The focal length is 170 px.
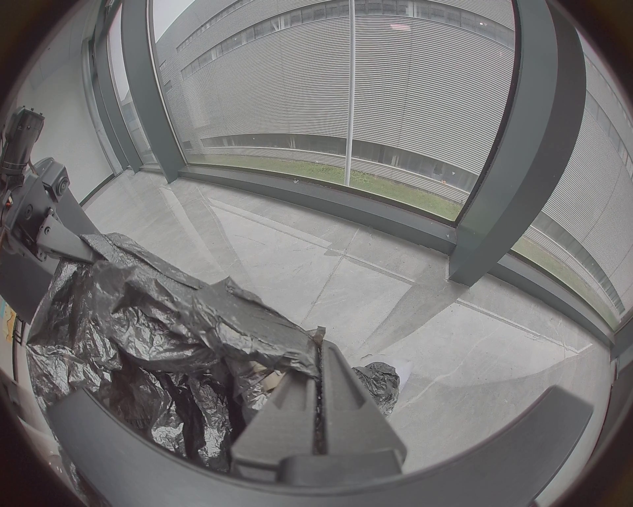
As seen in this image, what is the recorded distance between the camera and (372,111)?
1.088 feet

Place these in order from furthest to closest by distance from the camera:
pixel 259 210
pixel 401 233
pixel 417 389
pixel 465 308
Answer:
pixel 259 210
pixel 401 233
pixel 465 308
pixel 417 389

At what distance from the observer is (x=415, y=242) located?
1.364 feet

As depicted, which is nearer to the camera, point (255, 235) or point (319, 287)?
point (319, 287)

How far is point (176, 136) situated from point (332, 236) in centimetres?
112.1

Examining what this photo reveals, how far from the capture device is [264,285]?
1.202ft

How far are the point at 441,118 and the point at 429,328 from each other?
17.78 inches

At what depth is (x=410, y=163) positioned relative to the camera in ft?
1.230

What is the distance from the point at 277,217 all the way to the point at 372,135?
355 mm

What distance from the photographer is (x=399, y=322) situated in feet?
0.979

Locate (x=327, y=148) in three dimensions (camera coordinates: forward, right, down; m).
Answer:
(0.458, 0.032, -0.313)

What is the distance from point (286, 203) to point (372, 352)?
49.2cm

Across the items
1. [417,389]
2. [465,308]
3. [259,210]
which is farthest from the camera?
[259,210]

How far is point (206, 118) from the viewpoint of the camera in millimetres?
553

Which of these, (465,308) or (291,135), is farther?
(291,135)

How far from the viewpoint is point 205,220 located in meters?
0.536

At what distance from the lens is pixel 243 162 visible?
2.114 ft

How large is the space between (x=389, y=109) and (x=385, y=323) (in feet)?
1.558

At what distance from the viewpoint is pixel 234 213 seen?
547 millimetres

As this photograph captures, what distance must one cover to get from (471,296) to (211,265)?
2.144 feet

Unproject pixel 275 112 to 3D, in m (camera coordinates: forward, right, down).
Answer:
(0.438, -0.130, -0.449)

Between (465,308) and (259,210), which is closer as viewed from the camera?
(465,308)

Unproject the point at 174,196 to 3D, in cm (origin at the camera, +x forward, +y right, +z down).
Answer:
(69.7, -72.9, -29.8)
